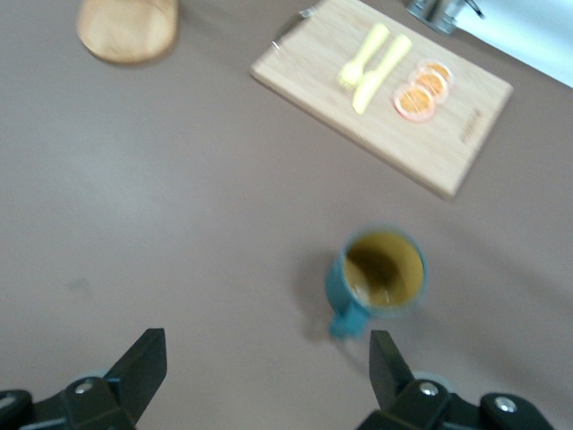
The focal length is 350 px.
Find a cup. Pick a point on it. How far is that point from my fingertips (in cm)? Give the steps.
Where the fingertips would meet: pixel (267, 350), depth ≈ 16.4 cm
Cup: pixel (377, 273), depth ≈ 40.2 cm
Forward = object depth - fingertip depth = 40.2 - 16.4 = 23.8 cm
Right of the fingertips ≈ 11.2 cm
Down from the fingertips ≈ 0.1 cm
Distance = sqrt(forward^2 + right^2 + down^2) = sqrt(23.8^2 + 11.2^2 + 0.1^2) = 26.3 cm
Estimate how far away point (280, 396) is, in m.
0.354
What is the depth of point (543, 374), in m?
0.386
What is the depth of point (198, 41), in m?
0.529
